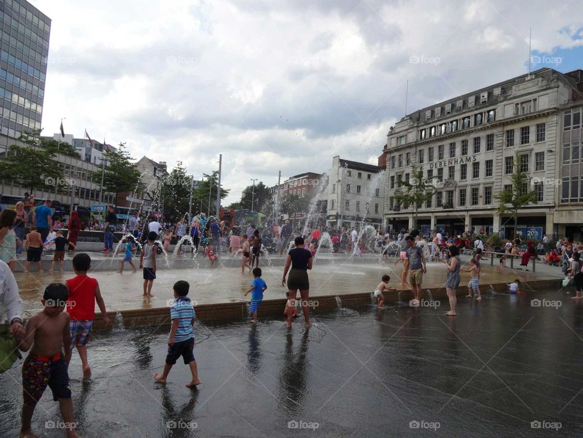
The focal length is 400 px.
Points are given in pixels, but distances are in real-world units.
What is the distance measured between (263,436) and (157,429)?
0.97 m

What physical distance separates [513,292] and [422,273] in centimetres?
627

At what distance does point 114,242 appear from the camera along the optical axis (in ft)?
70.2

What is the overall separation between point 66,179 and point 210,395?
55857 mm

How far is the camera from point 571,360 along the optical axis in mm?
6379

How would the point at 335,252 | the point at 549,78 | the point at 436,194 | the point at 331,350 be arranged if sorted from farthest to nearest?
the point at 436,194, the point at 549,78, the point at 335,252, the point at 331,350

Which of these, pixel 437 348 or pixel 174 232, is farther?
pixel 174 232

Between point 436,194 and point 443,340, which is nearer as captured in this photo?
point 443,340

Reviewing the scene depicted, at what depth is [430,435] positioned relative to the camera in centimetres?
375

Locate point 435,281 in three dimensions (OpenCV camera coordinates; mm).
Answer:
(5231, 2280, 14531)

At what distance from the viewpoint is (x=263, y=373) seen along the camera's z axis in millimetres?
5215

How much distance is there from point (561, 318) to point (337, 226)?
176 ft

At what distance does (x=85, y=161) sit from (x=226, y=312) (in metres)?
71.2

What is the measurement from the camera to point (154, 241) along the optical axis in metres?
9.14

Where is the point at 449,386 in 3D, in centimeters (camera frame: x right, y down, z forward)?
(197, 209, 501)

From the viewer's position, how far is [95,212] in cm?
5331

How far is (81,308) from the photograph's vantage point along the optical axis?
4719 mm

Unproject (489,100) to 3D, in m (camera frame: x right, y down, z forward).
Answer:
(24.04, -14.44, 48.72)

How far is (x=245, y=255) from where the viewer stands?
13.8 meters

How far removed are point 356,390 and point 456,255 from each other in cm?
651

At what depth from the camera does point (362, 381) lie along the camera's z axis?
201 inches

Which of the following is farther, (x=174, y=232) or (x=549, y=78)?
(x=549, y=78)

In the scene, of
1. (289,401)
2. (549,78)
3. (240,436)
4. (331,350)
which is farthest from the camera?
(549,78)
